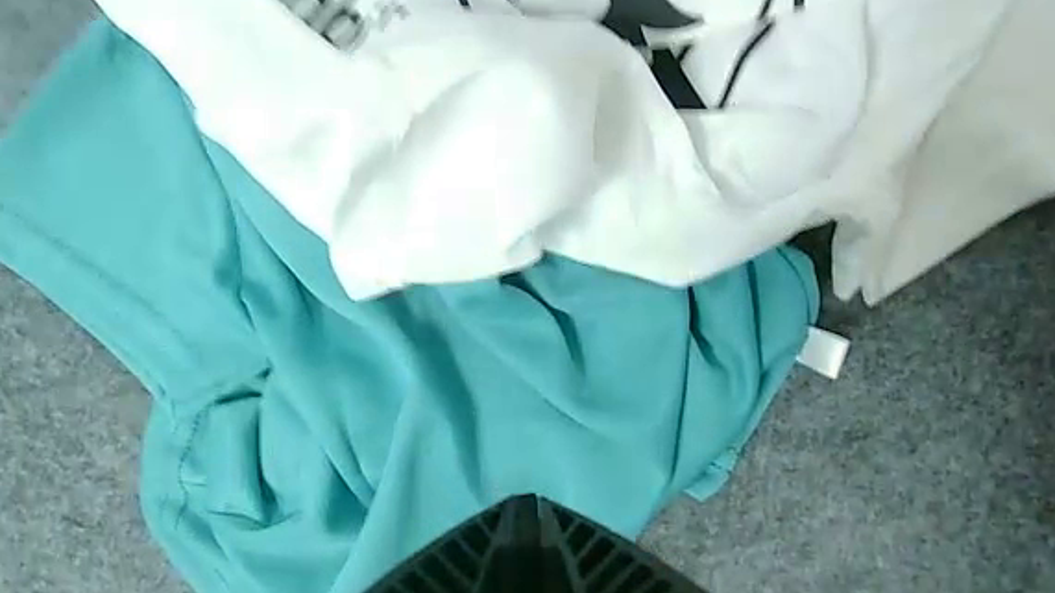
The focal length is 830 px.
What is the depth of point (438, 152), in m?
0.20
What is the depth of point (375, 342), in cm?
25.0
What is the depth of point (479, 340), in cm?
23.9
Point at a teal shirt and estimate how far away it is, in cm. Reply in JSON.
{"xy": [464, 396], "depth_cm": 24.3}
